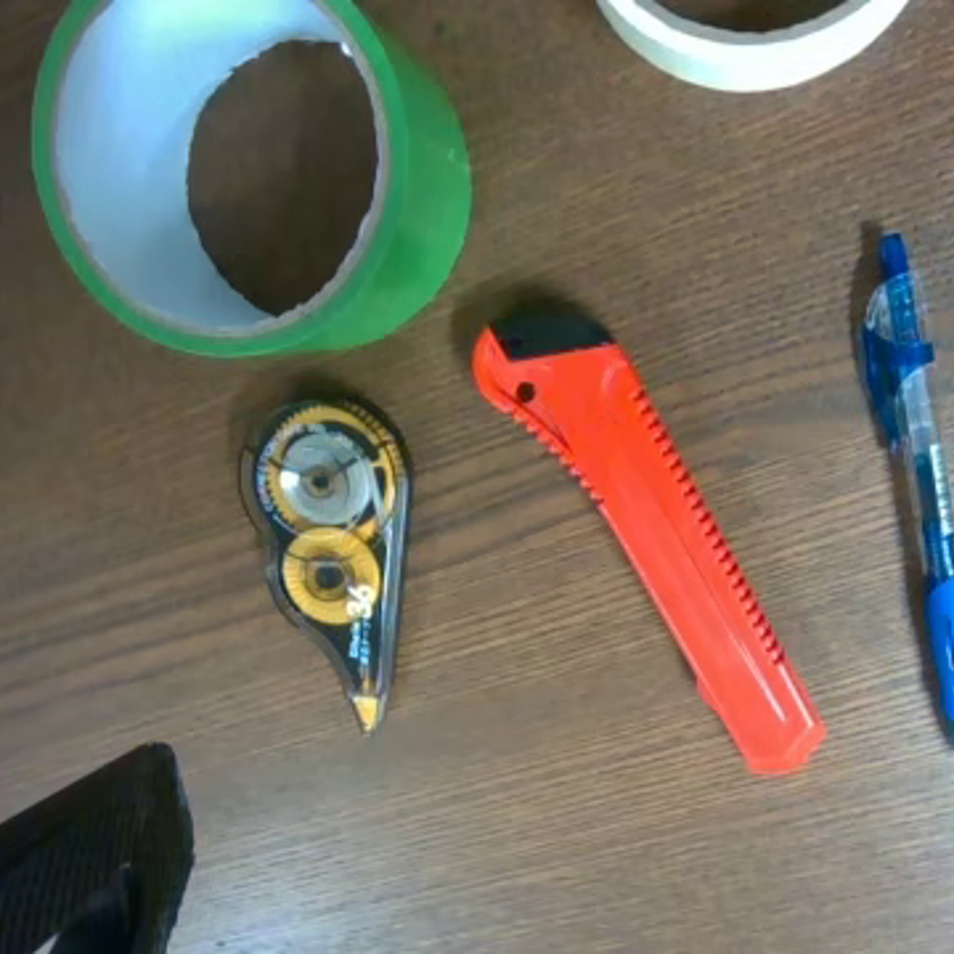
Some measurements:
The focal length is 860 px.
Question: How far laterally do the gripper fingers have to travel to be aligned with the white tape roll located at 735,62, in centimeters?
Answer: Looks like 3.3 centimetres to the right.

Question: Is the red box cutter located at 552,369 beyond where the jaws end up after a 30 centimetres advance along their pointing direction?
Answer: No.

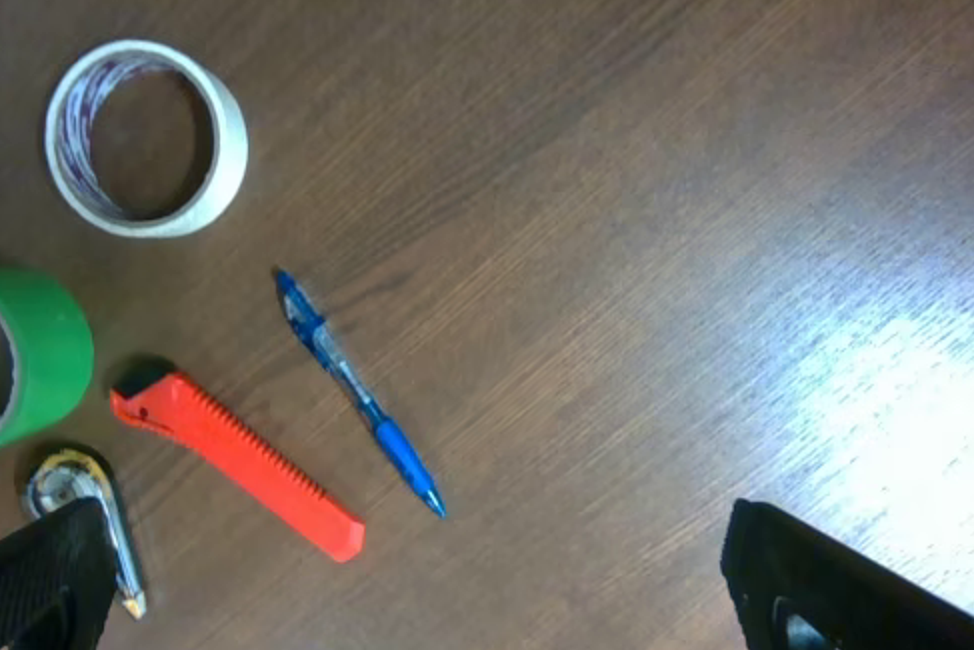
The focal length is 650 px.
Question: How far laterally do the gripper fingers have to travel to be aligned with the red box cutter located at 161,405, in centimeters?
Answer: Looks like 13.2 centimetres to the left.

Question: Is the red box cutter beyond where the jaws end up after a 10 centimetres advance along their pointing direction?
Answer: Yes.

